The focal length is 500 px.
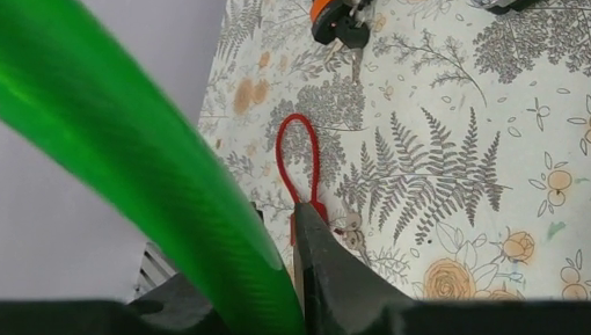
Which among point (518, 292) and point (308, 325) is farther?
point (518, 292)

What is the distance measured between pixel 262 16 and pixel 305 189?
247 mm

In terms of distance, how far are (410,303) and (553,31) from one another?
310mm

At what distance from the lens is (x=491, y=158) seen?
31.6 centimetres

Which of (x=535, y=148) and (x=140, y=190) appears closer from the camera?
(x=140, y=190)

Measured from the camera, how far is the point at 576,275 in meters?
0.263

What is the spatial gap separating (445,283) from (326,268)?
0.845 feet

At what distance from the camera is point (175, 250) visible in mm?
63

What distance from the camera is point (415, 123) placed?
1.221ft

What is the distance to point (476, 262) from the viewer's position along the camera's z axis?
1.023 ft

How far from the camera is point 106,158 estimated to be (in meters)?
0.052

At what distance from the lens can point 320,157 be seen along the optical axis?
460 mm

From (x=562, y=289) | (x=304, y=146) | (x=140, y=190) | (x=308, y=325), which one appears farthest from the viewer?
(x=304, y=146)

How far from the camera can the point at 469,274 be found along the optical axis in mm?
315

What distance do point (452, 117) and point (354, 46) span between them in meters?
0.127

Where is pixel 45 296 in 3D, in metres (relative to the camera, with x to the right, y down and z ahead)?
(-0.368, 0.189, 0.729)

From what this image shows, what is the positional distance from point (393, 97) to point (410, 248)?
0.388 feet

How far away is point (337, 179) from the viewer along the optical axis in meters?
0.434

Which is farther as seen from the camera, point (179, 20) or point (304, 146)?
point (179, 20)

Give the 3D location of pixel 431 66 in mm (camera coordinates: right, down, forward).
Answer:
(100, -74, 368)

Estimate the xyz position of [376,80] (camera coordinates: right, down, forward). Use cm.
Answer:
(6.6, -7.2, 41.5)

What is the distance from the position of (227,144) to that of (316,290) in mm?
545

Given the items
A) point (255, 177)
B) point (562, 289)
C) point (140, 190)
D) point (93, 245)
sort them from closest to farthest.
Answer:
point (140, 190), point (562, 289), point (255, 177), point (93, 245)
